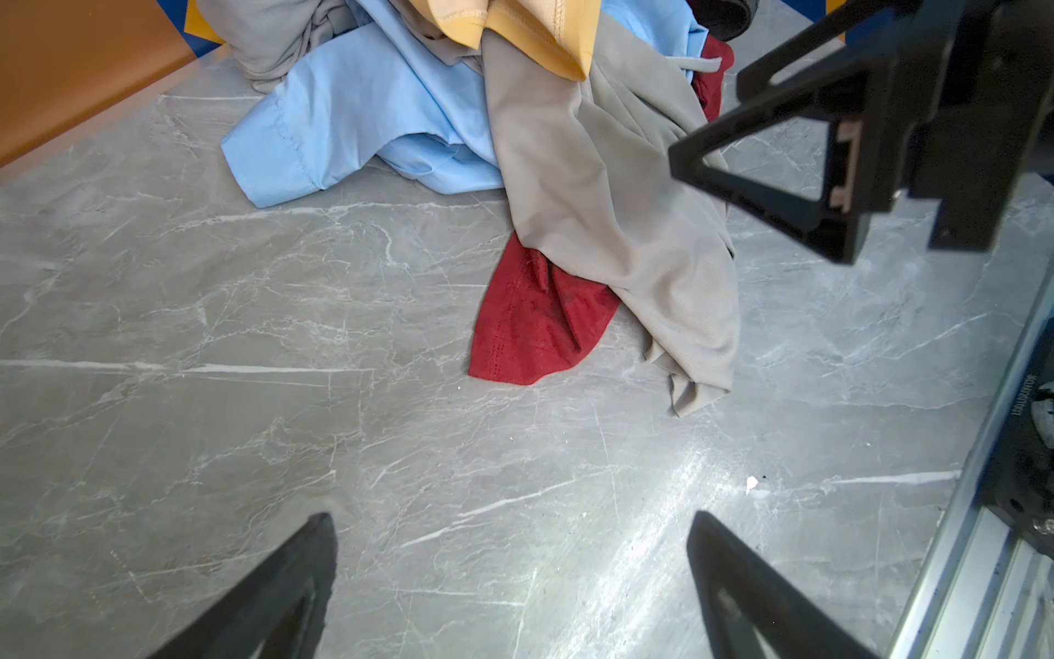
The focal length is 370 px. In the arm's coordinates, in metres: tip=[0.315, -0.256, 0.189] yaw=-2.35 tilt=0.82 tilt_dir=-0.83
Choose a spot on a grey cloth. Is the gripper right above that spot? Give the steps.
Grey cloth: at (634, 232)
Where the gripper would land: (496, 494)
Error right in the image ~ 0.094 m
Error up in the image ~ 0.160 m
Image right, in the arm's axes = (cos(yaw), sin(yaw)) = (cos(-2.35), sin(-2.35)) = (-0.703, -0.711)
Image up, in the arm's axes = (-sin(yaw), cos(yaw)) = (0.711, -0.703)
Move = error right * image right + error up * image up = 0.094 * (-0.703, -0.711) + 0.160 * (0.711, -0.703) = (0.048, -0.179) m
Goal = tip + move = (0.315, -0.256) + (0.048, -0.179) = (0.363, -0.435) m
Distance to move = sqrt(0.048**2 + (-0.179)**2) = 0.185 m
Lined up (within 0.02 m)? 0.185 >= 0.02, so no
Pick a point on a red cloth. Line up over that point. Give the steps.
Red cloth: at (547, 312)
Where the gripper would land: (496, 494)
Error right in the image ~ 0.038 m
Error up in the image ~ 0.123 m
Image right, in the arm's axes = (cos(yaw), sin(yaw)) = (cos(-2.35), sin(-2.35)) = (-0.703, -0.711)
Image up, in the arm's axes = (-sin(yaw), cos(yaw)) = (0.711, -0.703)
Move = error right * image right + error up * image up = 0.038 * (-0.703, -0.711) + 0.123 * (0.711, -0.703) = (0.061, -0.113) m
Goal = tip + move = (0.315, -0.256) + (0.061, -0.113) = (0.376, -0.369) m
Distance to move = sqrt(0.061**2 + (-0.113)**2) = 0.128 m
Already lined up (within 0.02 m)? 0.128 >= 0.02, so no
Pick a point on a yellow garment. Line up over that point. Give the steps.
Yellow garment: at (550, 28)
Where the gripper would land: (496, 494)
Error right in the image ~ 0.027 m
Error up in the image ~ 0.250 m
Image right, in the arm's axes = (cos(yaw), sin(yaw)) = (cos(-2.35), sin(-2.35)) = (-0.703, -0.711)
Image up, in the arm's axes = (-sin(yaw), cos(yaw)) = (0.711, -0.703)
Move = error right * image right + error up * image up = 0.027 * (-0.703, -0.711) + 0.250 * (0.711, -0.703) = (0.159, -0.195) m
Goal = tip + move = (0.315, -0.256) + (0.159, -0.195) = (0.474, -0.451) m
Distance to move = sqrt(0.159**2 + (-0.195)**2) = 0.252 m
Already lined up (within 0.02 m)? 0.252 >= 0.02, so no
